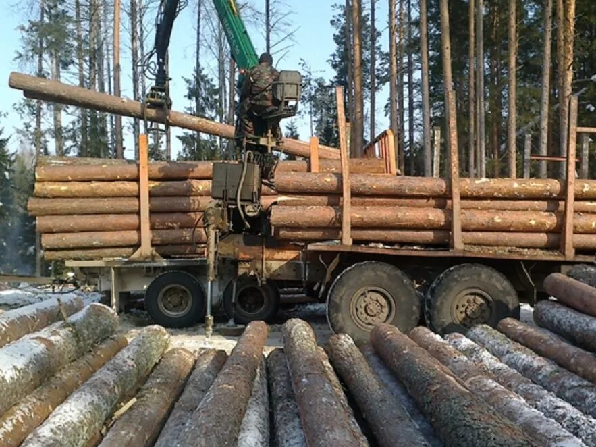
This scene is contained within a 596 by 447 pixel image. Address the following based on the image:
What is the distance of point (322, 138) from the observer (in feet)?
118

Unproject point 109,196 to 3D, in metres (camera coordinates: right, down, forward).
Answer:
(-2.96, -0.42, 9.84)

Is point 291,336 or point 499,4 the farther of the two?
point 499,4

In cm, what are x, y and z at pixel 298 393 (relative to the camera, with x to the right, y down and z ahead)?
(1, 127, 459)

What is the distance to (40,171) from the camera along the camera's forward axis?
384 inches

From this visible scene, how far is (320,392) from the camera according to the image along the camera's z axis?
4.37 m

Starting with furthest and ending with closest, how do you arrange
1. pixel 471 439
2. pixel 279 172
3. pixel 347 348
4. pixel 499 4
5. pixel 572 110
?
pixel 499 4, pixel 279 172, pixel 572 110, pixel 347 348, pixel 471 439

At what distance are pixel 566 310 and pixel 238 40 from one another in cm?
789

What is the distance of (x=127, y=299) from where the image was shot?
425 inches

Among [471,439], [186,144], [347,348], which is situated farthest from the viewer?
[186,144]

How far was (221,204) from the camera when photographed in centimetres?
868

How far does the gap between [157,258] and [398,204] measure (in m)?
3.93

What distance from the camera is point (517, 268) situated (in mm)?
7985

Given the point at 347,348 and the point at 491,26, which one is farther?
the point at 491,26

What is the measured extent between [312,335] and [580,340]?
256 centimetres

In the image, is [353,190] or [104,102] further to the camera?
[104,102]

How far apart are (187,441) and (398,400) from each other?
207 cm

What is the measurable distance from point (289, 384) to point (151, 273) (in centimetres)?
503

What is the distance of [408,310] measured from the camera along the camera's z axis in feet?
25.2

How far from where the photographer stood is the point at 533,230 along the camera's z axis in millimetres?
7912

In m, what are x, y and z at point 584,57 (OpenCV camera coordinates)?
(11.60, -6.71, 24.85)

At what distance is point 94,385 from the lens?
476 centimetres

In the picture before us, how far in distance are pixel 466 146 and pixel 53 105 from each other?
18087 millimetres
